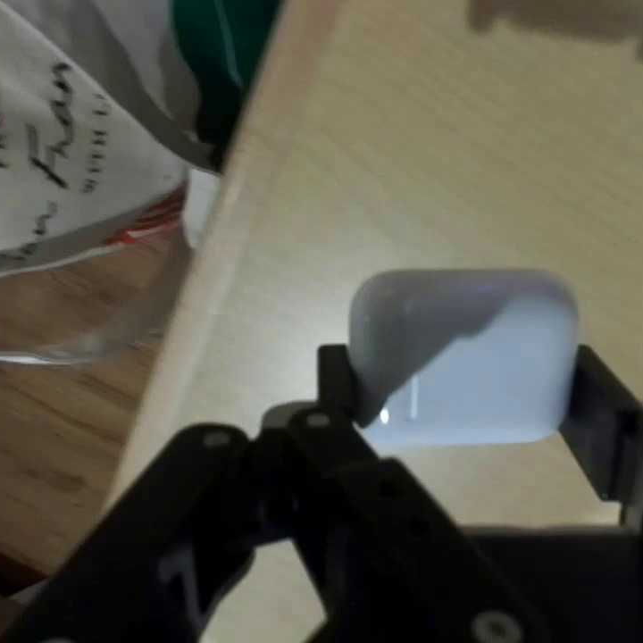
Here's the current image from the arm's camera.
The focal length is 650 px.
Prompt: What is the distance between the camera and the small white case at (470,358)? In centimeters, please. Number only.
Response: 15.1

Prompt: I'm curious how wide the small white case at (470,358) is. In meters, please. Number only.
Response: 0.053

